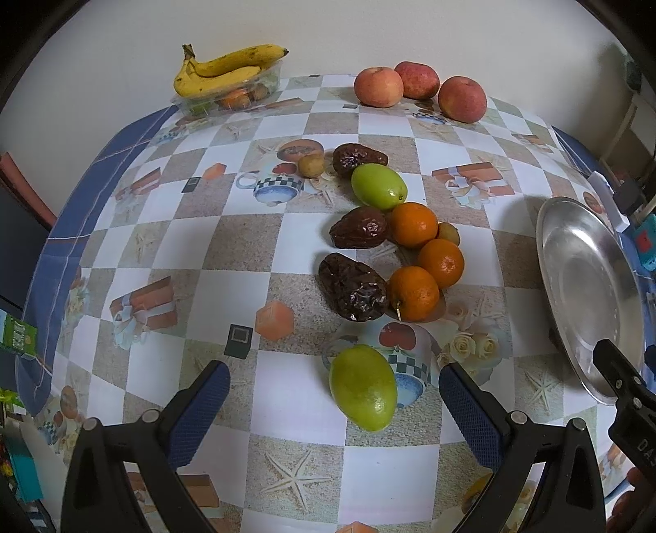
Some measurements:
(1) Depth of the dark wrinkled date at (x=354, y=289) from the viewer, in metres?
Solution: 0.153
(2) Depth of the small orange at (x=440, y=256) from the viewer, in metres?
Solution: 0.162
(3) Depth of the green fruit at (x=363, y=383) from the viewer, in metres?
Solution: 0.132
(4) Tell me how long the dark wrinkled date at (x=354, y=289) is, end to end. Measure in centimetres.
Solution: 5.7
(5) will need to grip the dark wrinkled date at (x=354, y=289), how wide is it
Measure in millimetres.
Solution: 36
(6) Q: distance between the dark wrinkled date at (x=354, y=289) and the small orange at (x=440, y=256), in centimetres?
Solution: 6.6
